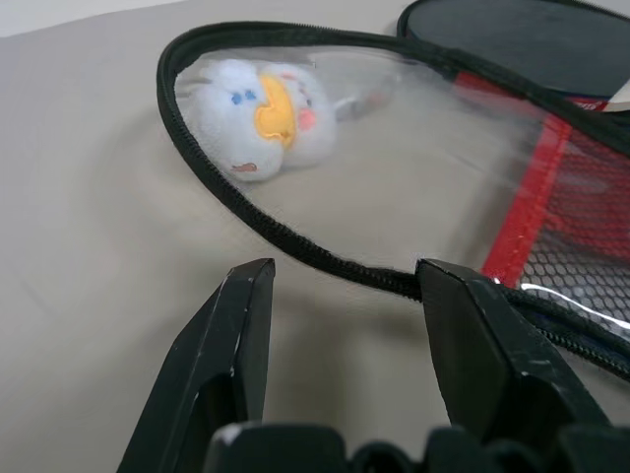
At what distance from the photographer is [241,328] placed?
68 mm

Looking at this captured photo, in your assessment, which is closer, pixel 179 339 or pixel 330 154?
pixel 179 339

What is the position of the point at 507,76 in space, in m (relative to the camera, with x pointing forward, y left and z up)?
(0.199, -0.099, 0.085)

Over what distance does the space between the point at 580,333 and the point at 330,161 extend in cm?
12.5

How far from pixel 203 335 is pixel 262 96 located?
11.8cm

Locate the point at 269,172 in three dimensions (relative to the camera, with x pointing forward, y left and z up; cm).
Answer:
(17.0, 2.1, 2.9)

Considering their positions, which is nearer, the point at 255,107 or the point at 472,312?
the point at 472,312

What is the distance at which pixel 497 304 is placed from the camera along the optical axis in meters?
0.07

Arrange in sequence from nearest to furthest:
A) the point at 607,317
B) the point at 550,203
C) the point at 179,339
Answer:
the point at 179,339 → the point at 607,317 → the point at 550,203

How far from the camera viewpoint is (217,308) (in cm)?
7.2

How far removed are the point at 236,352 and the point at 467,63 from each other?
0.667 feet

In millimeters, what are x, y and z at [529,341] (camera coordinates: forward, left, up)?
(65, -36, -17)

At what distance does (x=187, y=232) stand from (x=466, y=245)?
0.358ft

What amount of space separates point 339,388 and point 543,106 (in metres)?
0.18

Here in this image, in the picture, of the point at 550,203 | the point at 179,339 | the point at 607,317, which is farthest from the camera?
the point at 550,203

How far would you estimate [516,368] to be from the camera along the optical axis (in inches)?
2.39

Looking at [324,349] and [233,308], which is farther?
[324,349]

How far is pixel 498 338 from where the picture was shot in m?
0.07

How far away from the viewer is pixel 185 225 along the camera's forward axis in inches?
6.18

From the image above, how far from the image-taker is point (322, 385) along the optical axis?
110 millimetres

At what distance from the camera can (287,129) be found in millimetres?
164

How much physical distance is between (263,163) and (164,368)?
113mm

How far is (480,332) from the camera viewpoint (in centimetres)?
6.8
